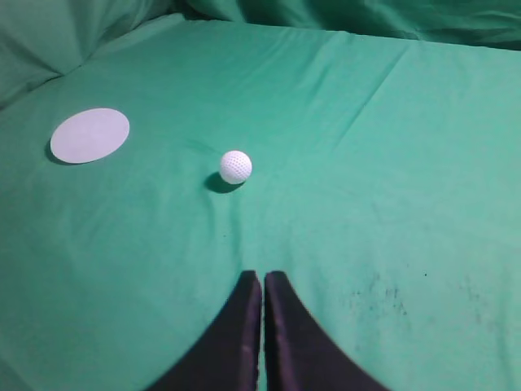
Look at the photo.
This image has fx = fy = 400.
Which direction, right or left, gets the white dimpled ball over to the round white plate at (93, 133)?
Left
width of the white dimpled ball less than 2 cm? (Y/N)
N
